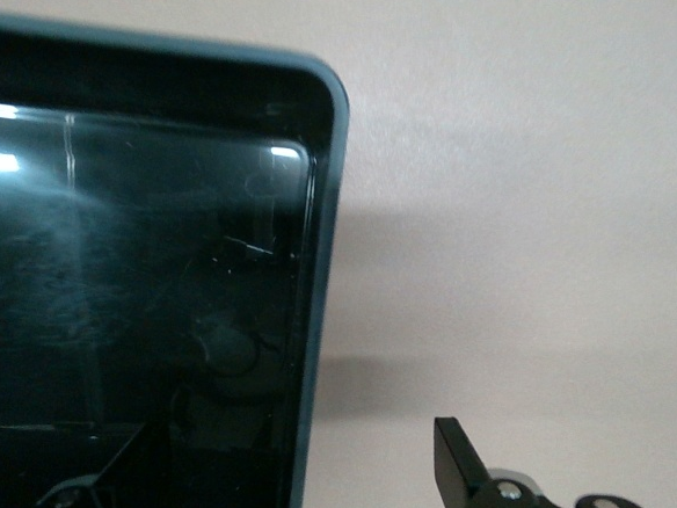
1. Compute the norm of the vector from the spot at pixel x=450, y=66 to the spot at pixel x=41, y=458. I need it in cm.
27.9 centimeters
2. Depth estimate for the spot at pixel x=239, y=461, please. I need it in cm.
22.9 centimeters
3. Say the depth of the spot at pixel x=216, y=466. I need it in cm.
22.9 centimeters
